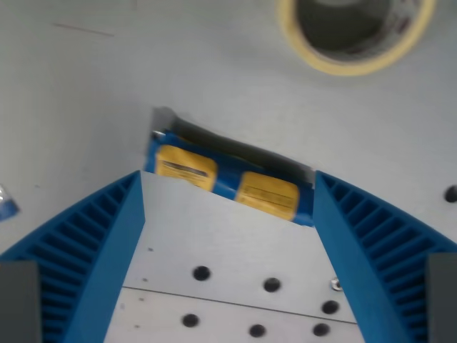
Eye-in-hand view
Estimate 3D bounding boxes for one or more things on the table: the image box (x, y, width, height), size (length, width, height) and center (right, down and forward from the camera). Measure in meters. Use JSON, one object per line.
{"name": "blue and yellow battery", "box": [145, 131, 168, 95], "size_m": [0.140, 0.033, 0.036], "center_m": [0.004, 0.002, 0.355]}

